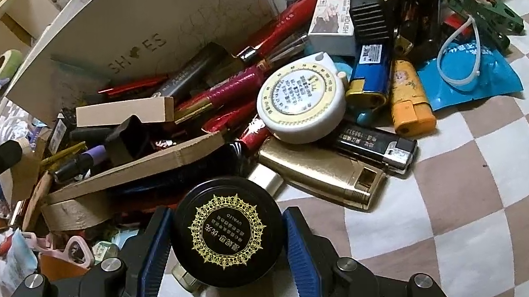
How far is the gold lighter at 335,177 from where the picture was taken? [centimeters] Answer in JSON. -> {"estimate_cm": 12.5}
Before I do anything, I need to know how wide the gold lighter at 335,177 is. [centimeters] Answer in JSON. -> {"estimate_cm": 2.4}
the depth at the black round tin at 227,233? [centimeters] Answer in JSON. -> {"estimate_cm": 10.7}
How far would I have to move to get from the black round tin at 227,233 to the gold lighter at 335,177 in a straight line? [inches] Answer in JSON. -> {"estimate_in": 2.3}
